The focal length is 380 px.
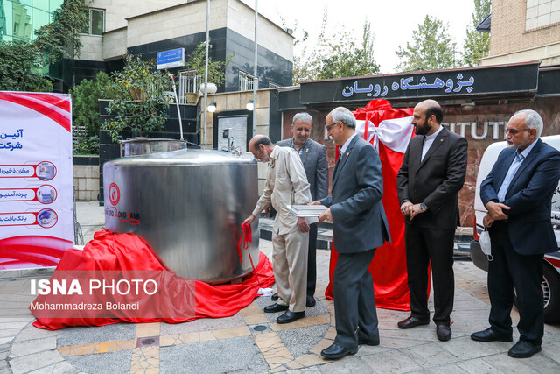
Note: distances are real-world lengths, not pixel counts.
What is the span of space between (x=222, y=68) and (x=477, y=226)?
42.0 ft

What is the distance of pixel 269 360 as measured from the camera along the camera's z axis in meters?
3.04

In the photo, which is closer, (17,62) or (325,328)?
(325,328)

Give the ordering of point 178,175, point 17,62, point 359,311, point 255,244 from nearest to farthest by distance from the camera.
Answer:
point 359,311 < point 178,175 < point 255,244 < point 17,62

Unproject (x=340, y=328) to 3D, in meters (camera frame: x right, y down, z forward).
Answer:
(0.49, 1.13, 3.07)

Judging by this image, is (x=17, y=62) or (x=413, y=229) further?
(x=17, y=62)

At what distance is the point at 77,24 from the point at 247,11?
11037 millimetres

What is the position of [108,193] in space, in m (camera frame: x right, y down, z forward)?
(-2.01, 0.07, 4.52)

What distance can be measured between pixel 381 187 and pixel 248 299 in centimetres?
222

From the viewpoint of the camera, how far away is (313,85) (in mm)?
9625

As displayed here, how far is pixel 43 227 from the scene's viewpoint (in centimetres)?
506

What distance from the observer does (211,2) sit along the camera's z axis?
1591cm

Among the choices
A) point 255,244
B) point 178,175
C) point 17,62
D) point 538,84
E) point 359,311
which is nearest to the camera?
point 359,311

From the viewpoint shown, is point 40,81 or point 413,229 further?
point 40,81

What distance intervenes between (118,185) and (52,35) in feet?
68.5

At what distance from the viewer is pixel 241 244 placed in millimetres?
4609

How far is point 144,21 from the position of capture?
1802cm

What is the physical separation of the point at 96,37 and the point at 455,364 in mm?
24742

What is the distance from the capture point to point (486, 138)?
859 cm

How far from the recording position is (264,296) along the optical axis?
15.0 ft

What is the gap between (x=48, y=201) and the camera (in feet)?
16.7

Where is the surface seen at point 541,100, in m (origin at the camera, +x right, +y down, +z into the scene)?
(5.57, -1.85, 8.19)

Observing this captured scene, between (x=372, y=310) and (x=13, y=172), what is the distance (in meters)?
4.67
